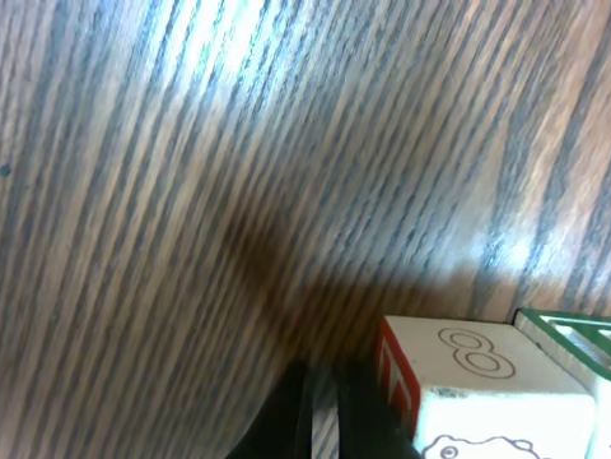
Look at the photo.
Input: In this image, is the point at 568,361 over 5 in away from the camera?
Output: nope
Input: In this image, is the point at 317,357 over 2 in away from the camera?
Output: yep
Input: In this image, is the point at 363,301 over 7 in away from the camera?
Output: nope
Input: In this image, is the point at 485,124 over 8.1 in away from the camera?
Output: nope
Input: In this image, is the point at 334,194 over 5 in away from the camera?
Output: nope
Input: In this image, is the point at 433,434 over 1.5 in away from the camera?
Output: yep
